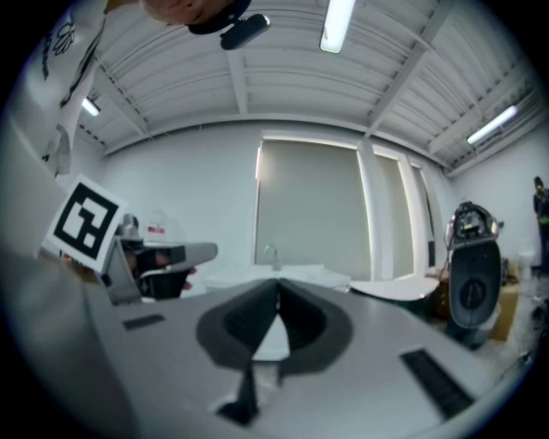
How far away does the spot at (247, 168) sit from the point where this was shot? 1.47 meters.
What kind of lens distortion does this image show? Fisheye, with dark corners
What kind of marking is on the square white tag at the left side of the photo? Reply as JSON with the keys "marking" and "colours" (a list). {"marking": "blocky square fiducial marker", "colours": ["black", "white"]}
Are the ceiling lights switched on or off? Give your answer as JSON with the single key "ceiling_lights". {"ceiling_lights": "on"}
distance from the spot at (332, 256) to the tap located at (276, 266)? 0.72 meters.
